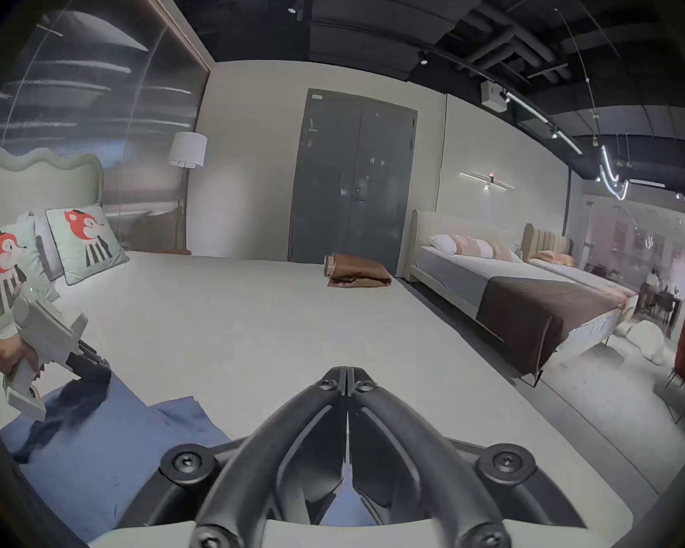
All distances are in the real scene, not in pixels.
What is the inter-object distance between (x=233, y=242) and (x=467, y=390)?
2.81 metres

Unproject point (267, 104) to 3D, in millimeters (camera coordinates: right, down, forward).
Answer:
(-944, -2063, 2203)

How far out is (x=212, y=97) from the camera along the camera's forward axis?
2.04 metres

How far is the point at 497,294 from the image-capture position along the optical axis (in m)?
1.38

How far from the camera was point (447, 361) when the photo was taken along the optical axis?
1.577 ft

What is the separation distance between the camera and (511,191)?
2.95m

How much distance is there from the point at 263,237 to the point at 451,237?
2292 mm

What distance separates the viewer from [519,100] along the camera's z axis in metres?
1.74

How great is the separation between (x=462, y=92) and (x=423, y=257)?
2.71 m

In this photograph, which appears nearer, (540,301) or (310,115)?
(540,301)

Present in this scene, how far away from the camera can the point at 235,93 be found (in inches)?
82.00

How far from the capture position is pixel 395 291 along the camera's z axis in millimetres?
924

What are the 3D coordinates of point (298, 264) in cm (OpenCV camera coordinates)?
(-23.1, -4.7, 118.3)

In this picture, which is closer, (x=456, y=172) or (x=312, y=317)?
(x=312, y=317)

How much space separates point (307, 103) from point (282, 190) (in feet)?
3.80

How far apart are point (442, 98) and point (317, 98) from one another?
177.4 centimetres

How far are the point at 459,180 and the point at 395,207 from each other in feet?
3.56

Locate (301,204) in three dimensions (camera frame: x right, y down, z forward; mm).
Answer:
(-497, -826, 2648)

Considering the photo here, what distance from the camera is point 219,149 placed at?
2.27 m

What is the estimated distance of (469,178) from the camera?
281.3cm

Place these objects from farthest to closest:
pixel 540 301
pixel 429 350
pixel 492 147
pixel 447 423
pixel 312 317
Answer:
1. pixel 492 147
2. pixel 540 301
3. pixel 312 317
4. pixel 429 350
5. pixel 447 423

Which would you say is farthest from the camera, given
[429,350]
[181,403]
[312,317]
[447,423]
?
[312,317]

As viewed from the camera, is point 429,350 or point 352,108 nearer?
point 429,350
